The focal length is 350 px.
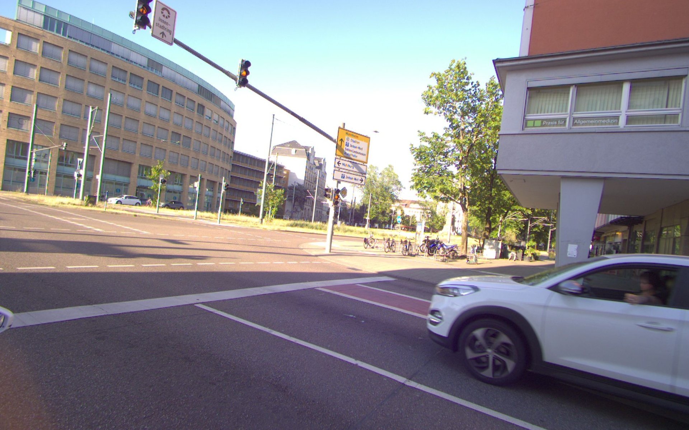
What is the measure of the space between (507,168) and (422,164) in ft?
45.3

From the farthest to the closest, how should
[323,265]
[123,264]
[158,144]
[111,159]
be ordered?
[158,144] → [111,159] → [323,265] → [123,264]

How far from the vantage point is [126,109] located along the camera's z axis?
5827cm

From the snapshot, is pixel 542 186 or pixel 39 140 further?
pixel 39 140

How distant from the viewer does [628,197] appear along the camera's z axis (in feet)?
49.8

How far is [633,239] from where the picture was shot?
983 inches

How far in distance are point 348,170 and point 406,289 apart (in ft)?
28.6

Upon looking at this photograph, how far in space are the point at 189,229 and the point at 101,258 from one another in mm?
11559

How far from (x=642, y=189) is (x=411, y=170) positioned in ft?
53.6

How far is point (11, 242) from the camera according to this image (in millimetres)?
8416

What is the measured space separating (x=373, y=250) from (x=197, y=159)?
60.3 meters

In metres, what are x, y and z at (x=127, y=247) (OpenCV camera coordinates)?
(-6.34, 0.62, 10.26)

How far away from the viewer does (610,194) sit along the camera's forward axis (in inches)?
594

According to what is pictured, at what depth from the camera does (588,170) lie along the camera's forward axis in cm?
1211

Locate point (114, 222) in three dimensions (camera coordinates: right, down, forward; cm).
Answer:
(-1126, -11, 1721)

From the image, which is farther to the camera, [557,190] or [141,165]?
[141,165]

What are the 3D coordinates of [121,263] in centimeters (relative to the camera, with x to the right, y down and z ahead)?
(-489, 82, 770)

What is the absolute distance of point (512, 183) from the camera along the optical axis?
1527cm

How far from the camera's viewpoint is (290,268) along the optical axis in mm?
10831

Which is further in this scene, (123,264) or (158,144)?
(158,144)

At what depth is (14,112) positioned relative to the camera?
158 feet

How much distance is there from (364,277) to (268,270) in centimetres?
318

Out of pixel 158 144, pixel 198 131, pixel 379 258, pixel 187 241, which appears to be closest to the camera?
pixel 187 241
